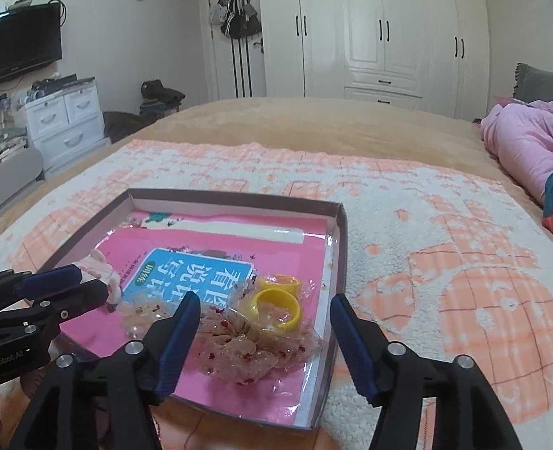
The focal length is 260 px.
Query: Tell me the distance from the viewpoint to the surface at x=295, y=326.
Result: Depth: 0.161 m.
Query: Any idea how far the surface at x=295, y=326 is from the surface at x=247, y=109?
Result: Around 1.097 m, point to point.
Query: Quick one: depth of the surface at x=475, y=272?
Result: Its depth is about 0.212 m.
